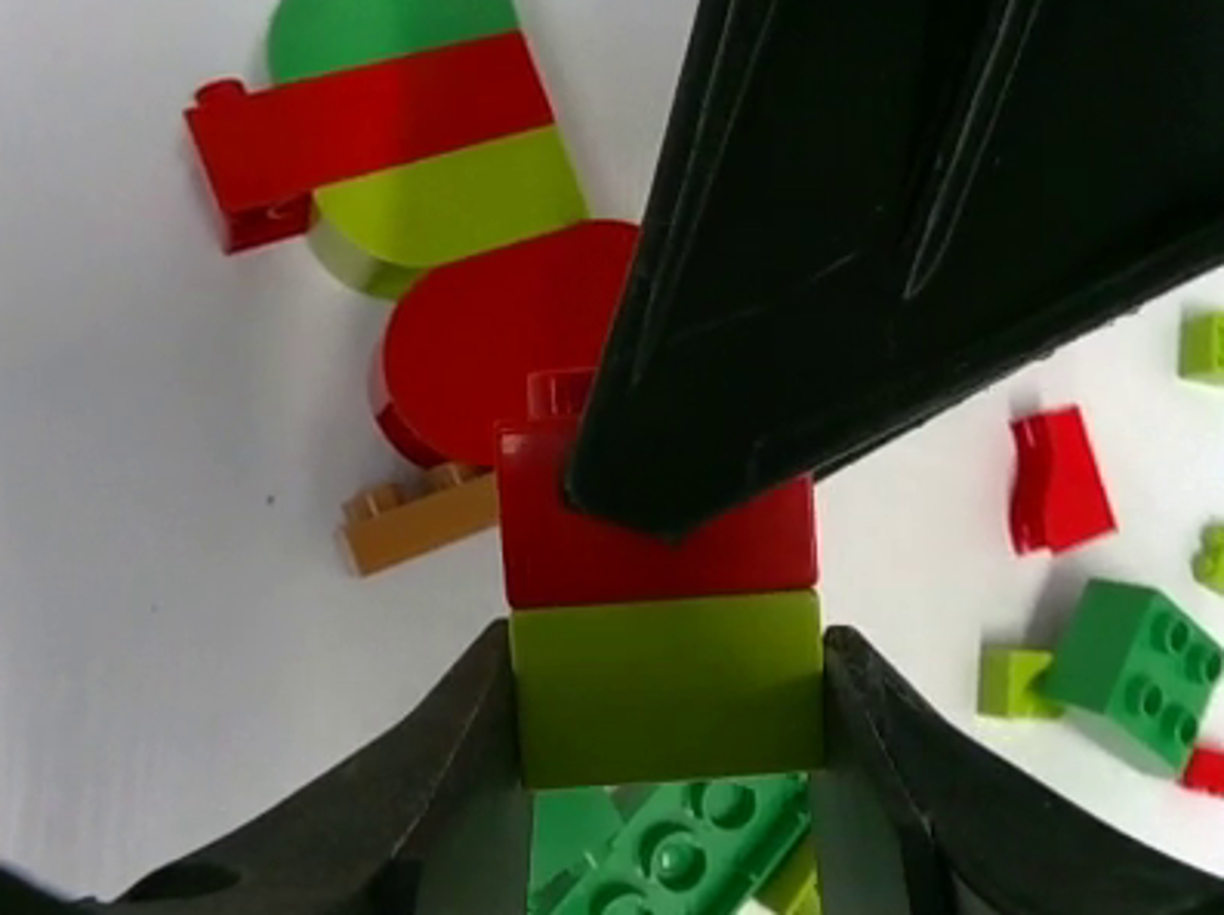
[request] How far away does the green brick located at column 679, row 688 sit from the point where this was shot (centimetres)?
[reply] 12.1 centimetres.
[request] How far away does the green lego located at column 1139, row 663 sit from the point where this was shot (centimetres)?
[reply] 26.8 centimetres.
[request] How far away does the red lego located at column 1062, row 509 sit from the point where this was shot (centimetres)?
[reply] 28.2 centimetres.
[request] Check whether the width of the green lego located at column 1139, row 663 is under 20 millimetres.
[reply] No.
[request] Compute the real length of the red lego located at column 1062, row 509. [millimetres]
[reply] 33 millimetres.
